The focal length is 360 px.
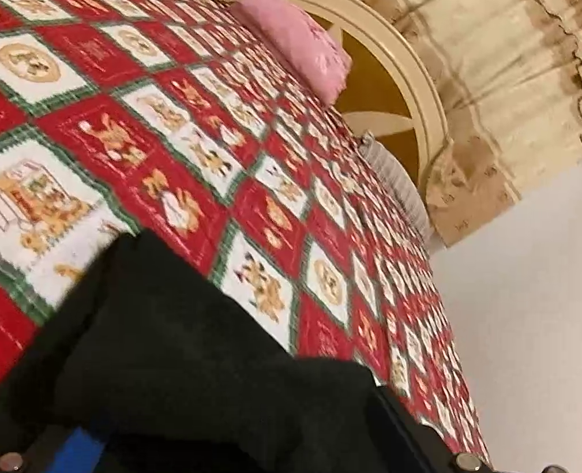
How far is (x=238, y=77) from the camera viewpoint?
61.7 cm

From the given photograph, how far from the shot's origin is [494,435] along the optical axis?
4.647 feet

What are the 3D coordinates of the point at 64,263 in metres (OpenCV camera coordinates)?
(-0.105, 0.010, 0.140)

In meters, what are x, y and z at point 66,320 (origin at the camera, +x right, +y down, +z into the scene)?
(-0.094, 0.033, 0.123)

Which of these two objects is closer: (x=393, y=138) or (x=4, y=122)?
(x=4, y=122)

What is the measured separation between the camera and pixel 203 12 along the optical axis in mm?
789

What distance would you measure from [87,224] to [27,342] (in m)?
0.076

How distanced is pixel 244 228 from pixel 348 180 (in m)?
0.635

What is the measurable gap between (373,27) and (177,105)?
1.600m

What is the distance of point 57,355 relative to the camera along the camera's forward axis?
0.110 meters

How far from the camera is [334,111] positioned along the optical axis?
1675 mm

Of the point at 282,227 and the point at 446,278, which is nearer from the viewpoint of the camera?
the point at 282,227

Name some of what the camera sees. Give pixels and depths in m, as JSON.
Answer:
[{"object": "pink pillow", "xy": [300, 43], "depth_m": 1.253}, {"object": "cream headboard", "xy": [387, 72], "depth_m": 1.630}]

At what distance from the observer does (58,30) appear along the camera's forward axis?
9.16 inches

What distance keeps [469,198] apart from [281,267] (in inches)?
77.05

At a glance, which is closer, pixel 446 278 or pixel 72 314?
pixel 72 314

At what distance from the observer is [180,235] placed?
0.744 ft

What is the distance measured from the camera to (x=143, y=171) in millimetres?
230
